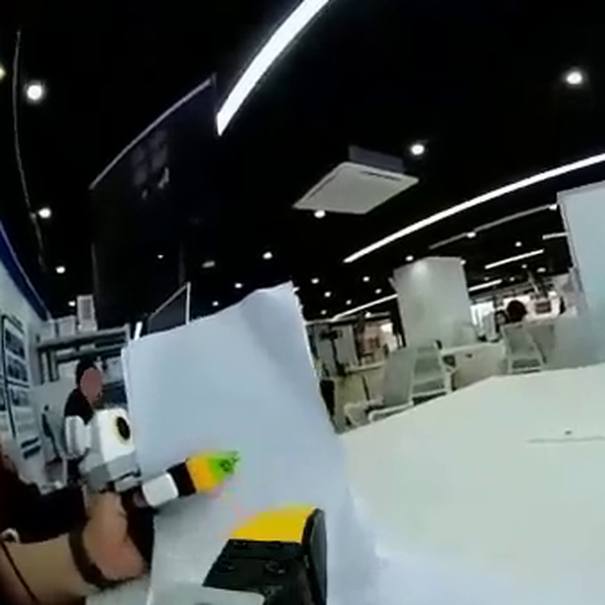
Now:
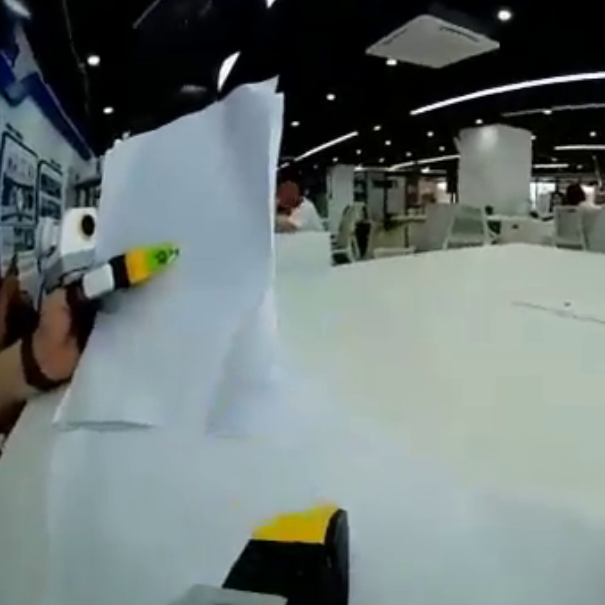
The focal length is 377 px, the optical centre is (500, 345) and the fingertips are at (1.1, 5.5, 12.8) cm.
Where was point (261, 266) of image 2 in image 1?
[329, 461]
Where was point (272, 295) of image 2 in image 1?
[349, 485]
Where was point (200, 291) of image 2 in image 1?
[273, 488]
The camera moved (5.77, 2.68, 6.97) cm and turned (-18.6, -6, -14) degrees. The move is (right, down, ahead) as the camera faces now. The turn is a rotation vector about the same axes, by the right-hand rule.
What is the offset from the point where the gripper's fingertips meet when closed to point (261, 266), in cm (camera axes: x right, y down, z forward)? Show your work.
Same point in image 1: (329, 461)
Lens distortion: too large to triangulate
Depth ≈ 23.4 cm
Right of the camera ≈ -17.7 cm
Down from the camera ≈ -5.9 cm
From the fingertips = (right, down, depth) − fingertips = (-17.7, -5.9, 23.4) − (1.1, 5.5, 12.8) = (-18.8, -11.4, 10.6) cm
Between the fingers? no
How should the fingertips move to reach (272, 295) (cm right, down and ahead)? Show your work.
Same point in image 1: (349, 485)
Lens distortion: too large to triangulate
Depth ≈ 23.1 cm
Right of the camera ≈ -16.3 cm
Down from the camera ≈ -3.6 cm
From the fingertips = (right, down, depth) − fingertips = (-16.3, -3.6, 23.1) − (1.1, 5.5, 12.8) = (-17.4, -9.1, 10.3) cm
Between the fingers? no
